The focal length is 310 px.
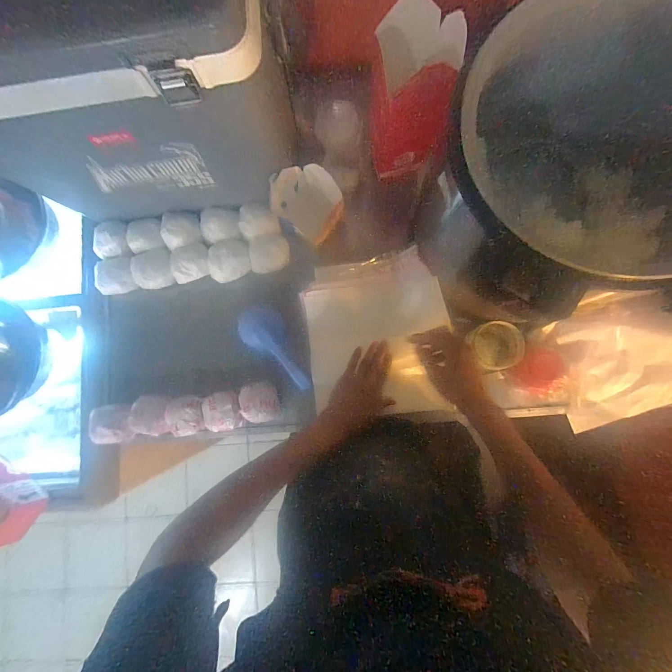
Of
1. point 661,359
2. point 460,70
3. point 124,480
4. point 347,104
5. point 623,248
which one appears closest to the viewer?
point 623,248

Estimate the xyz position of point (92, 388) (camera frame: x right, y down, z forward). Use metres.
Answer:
(-0.548, 0.118, 0.704)

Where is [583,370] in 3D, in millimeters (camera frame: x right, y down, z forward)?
(466, 66, 590)

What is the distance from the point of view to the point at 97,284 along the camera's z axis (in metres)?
0.684

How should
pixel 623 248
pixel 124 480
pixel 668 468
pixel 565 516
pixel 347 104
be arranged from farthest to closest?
pixel 565 516, pixel 668 468, pixel 124 480, pixel 347 104, pixel 623 248

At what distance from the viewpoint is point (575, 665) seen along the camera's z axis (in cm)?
156.0

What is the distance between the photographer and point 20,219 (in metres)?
0.687

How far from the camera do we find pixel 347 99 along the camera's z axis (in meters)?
0.647

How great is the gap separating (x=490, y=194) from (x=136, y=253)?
2.403 feet

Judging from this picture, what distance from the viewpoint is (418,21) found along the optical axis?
0.458 metres

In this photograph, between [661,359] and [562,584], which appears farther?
[562,584]

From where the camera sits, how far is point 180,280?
27.01 inches

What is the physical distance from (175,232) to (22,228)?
0.345 meters

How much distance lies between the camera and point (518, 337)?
1.916 feet

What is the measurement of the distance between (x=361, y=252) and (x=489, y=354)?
0.344 metres

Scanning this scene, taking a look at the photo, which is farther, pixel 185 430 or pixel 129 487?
pixel 129 487

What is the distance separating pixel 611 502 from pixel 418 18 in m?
1.869

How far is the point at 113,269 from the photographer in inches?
27.18

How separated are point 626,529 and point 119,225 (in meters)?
2.222

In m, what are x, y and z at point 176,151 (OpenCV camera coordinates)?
(-0.262, -0.303, 0.515)

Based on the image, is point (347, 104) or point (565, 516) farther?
point (565, 516)

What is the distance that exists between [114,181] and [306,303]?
0.400 m

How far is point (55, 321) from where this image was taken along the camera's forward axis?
736 millimetres
